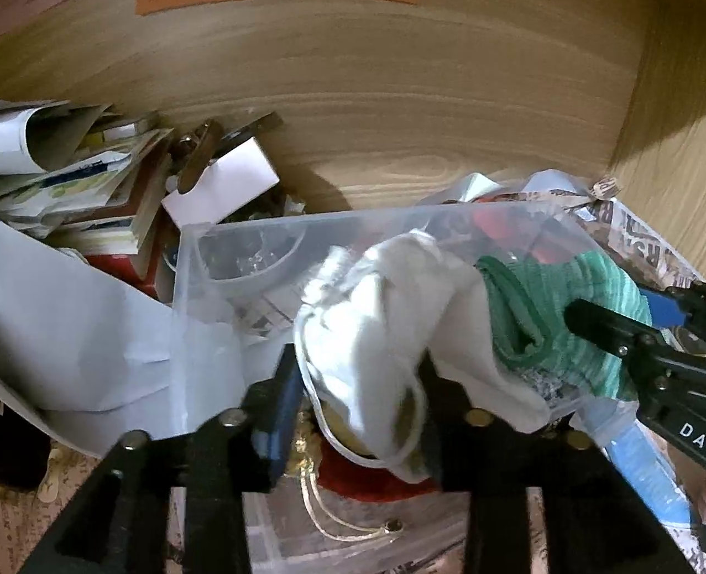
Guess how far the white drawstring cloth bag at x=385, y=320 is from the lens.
9.4 cm
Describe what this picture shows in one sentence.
Black gripper jaws hold a white cloth bag over a clear plastic container on a cluttered wooden shelf, with a second black gripper at the right by a green striped cloth and books and papers at the left.
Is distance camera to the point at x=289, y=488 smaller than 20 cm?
Yes
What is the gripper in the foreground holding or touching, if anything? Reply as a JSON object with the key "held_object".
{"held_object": "white cloth drawstring bag"}
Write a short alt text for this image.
Robot grippers handling fabric items at a clear plastic bin on a cluttered shelf.
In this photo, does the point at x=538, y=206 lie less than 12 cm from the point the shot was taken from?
No
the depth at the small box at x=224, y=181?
18.8 cm
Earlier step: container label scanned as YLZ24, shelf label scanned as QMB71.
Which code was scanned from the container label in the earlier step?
YLZ24
